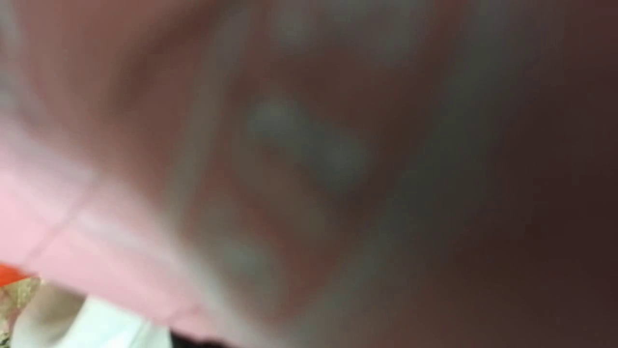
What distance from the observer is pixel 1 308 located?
0.218 meters
